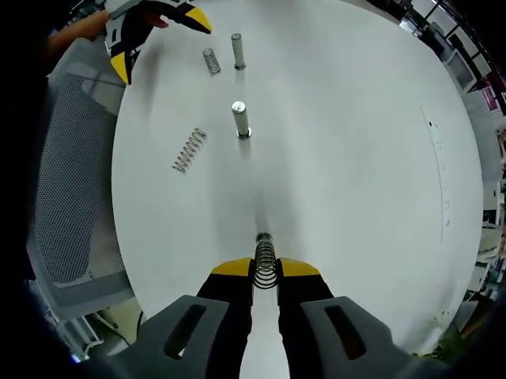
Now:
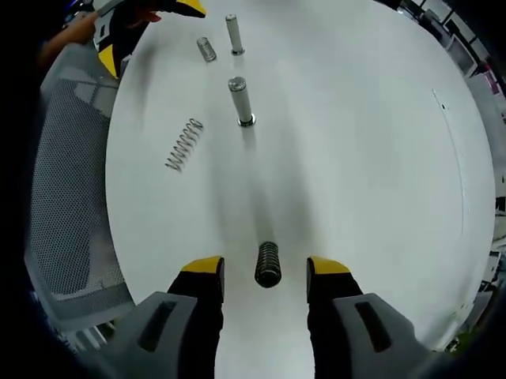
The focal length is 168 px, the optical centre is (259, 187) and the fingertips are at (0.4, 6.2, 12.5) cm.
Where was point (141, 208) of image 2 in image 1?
[147, 203]
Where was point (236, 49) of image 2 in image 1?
[239, 64]
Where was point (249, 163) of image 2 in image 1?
[245, 171]
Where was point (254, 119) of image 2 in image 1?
[251, 132]
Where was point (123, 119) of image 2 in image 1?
[130, 119]
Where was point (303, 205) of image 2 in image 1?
[290, 209]
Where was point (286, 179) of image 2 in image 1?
[277, 186]
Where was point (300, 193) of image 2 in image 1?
[289, 198]
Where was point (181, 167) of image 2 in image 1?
[185, 170]
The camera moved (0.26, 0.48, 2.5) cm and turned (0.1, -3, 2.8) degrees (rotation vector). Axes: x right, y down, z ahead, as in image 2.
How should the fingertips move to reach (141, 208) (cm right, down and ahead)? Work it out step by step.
Same point in image 1: (147, 203)
Lens distortion: too large to triangulate
Depth by eye ≈ 14.7 cm
Right of the camera ≈ -12.5 cm
Down from the camera ≈ 2.2 cm
From the fingertips = (right, down, depth) − fingertips = (-12.5, 2.2, 14.7) − (0.4, 6.2, 12.5) = (-12.9, -4.0, 2.2) cm
Between the fingers? no
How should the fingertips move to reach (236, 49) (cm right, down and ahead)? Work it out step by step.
Same point in image 1: (239, 64)
Lens distortion: too large to triangulate
Depth by eye ≈ 15.0 cm
Right of the camera ≈ -2.7 cm
Down from the camera ≈ -16.7 cm
From the fingertips = (right, down, depth) − fingertips = (-2.7, -16.7, 15.0) − (0.4, 6.2, 12.5) = (-3.1, -22.9, 2.5) cm
Between the fingers? no
